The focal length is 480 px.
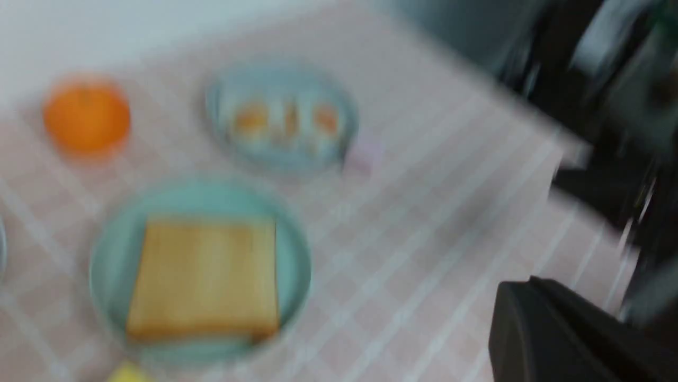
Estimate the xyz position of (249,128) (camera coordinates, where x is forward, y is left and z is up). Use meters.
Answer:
(0.592, 0.114, 0.085)

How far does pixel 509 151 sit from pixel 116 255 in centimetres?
60.1

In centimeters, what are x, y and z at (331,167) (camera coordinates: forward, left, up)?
(60.9, 1.3, 3.7)

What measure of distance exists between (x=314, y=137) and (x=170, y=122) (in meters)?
0.178

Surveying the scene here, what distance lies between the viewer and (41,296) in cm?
39.3

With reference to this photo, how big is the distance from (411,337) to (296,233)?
156mm

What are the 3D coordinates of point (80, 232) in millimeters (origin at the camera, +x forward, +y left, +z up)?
(443, 241, -32)

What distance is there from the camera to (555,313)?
0.314ft

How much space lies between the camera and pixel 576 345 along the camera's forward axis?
8.5 cm

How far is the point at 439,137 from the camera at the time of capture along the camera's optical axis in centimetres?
74.6

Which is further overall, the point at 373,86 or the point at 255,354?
the point at 373,86

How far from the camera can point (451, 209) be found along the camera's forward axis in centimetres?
63.6

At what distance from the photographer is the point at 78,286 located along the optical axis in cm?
40.8

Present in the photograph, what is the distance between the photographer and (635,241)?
405 millimetres

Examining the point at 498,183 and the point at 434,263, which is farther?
the point at 498,183

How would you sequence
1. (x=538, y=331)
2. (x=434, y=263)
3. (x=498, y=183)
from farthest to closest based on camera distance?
(x=498, y=183)
(x=434, y=263)
(x=538, y=331)

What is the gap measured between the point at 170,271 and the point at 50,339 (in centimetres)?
10.1

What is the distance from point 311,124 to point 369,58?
0.846 ft

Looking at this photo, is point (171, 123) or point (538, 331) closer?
point (538, 331)

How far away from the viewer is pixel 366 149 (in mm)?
640

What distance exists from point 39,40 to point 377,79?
48.2 cm

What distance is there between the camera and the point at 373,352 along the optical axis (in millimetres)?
456

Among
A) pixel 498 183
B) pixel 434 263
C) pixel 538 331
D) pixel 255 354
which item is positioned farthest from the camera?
pixel 498 183
